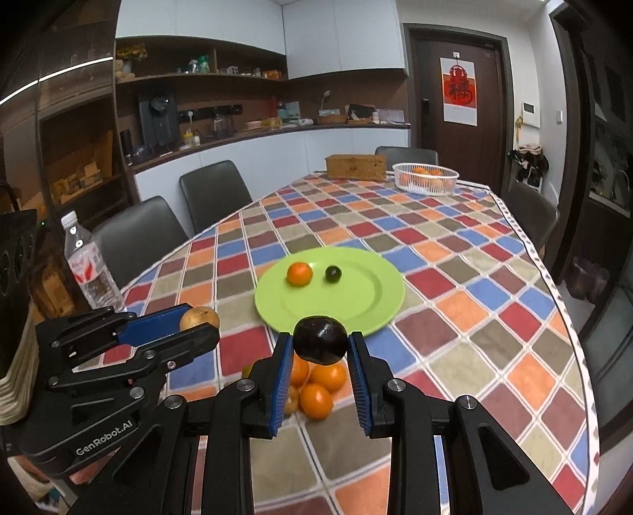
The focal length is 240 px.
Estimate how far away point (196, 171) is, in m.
1.027
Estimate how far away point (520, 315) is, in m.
0.283
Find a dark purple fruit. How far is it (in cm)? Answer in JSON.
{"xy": [321, 340], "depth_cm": 11.2}
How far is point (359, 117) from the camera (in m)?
1.821
